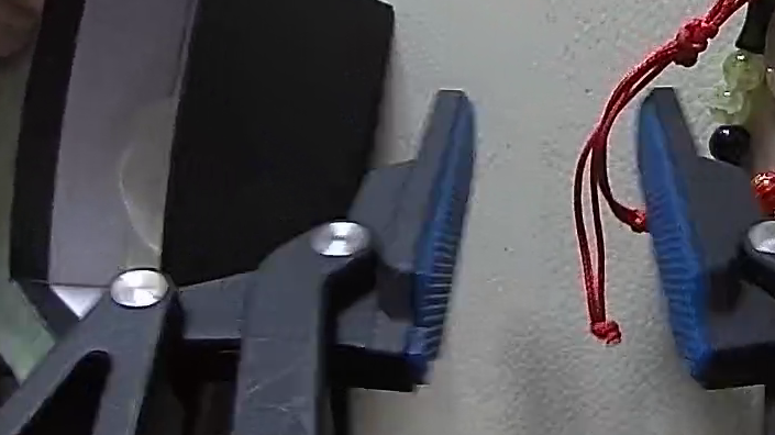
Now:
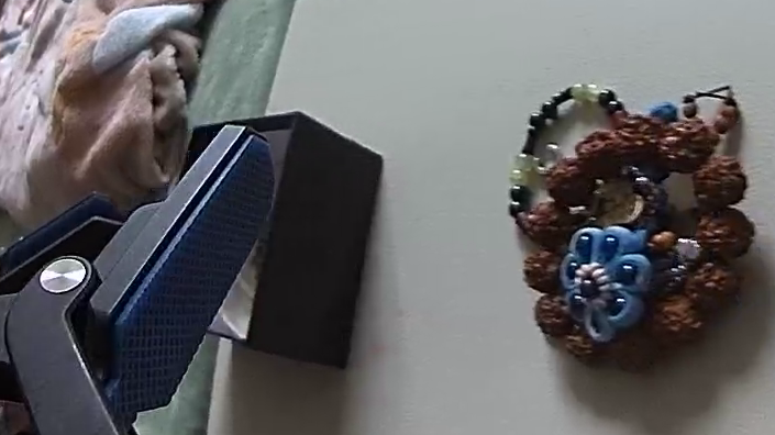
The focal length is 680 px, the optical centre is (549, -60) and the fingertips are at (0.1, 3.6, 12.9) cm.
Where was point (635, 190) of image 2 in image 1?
out of view
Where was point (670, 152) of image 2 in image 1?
out of view
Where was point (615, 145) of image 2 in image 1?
out of view
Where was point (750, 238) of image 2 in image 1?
out of view
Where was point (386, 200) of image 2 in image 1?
[398, 83]
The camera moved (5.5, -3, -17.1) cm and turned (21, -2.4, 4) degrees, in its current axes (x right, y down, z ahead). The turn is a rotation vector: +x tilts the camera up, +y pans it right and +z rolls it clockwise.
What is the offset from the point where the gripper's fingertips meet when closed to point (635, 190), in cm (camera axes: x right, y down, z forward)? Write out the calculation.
Same point in image 1: out of view, so can't triangulate
Depth by eye ≈ 22.9 cm
Right of the camera ≈ 3.1 cm
Down from the camera ≈ 8.9 cm
Offset = (right, down, depth) - fingertips = (3.1, 8.9, 22.9) - (0.1, 3.6, 12.9) = (3.0, 5.3, 10.0) cm
If I closed now, would that point be between the fingertips? no
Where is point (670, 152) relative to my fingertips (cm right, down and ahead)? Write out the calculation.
Same point in image 1: out of view, so can't triangulate
Depth by eye ≈ 21.4 cm
Right of the camera ≈ 4.0 cm
Down from the camera ≈ 7.0 cm
Offset = (right, down, depth) - fingertips = (4.0, 7.0, 21.4) - (0.1, 3.6, 12.9) = (3.9, 3.4, 8.5) cm
If I closed now, would that point be between the fingertips? no
